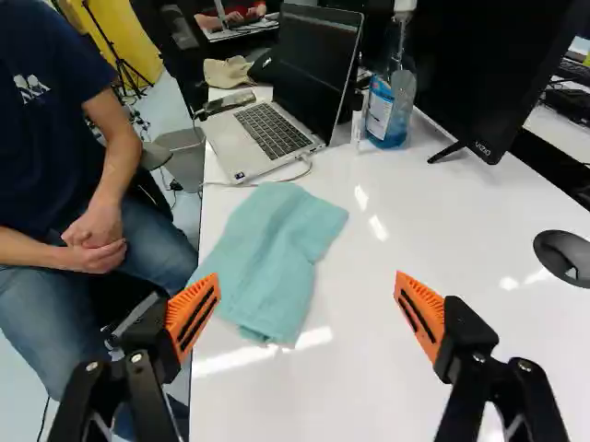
i need the depth for the open laptop at (267,128)
Answer in cm. 54.9cm
The monitor at (489,75) is how far from the pale green towel at (277,251)? Answer in cm. 39.7cm
Which is nearer in depth, the monitor at (489,75) or the glossy tabletop at (386,368)? the glossy tabletop
The blue spray bottle at (392,107) further away than the pale green towel at (277,251)? (yes/no) yes
The blue spray bottle at (392,107) to the glossy tabletop at (386,368), how far? Answer in cm. 41.3cm
What's the range from the camera to pixel (210,164)? Answer in cm. 49.7cm
How far is pixel (263,29) from me, looking through this camera? Answer in cm. 154.1cm
Depth reading at pixel (314,112)? Answer in cm. 50.1cm
